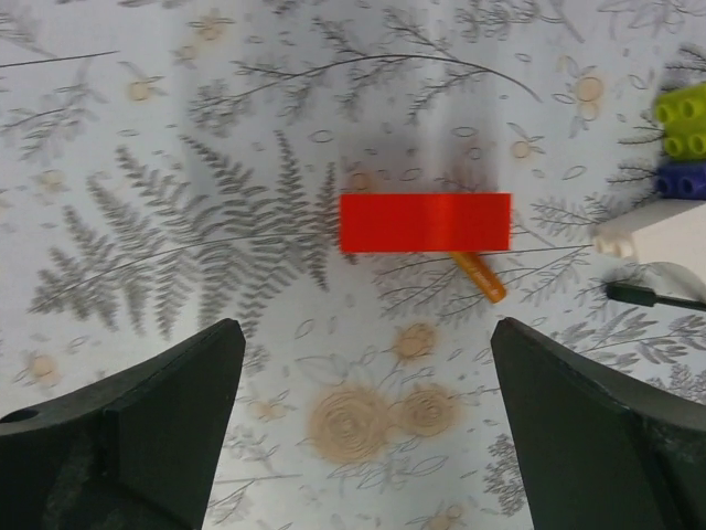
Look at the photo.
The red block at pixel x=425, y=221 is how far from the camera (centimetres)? It's 20.5 cm away.
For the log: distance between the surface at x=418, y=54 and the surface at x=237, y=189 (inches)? Around 4.1 in, point to point.
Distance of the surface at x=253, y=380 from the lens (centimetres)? About 24.0 cm.
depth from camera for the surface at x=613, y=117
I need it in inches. Somewhere near 8.9 in.
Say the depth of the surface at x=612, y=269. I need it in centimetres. The camera is 23.7 cm from the surface at x=612, y=269.
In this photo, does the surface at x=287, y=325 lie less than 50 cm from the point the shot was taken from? yes
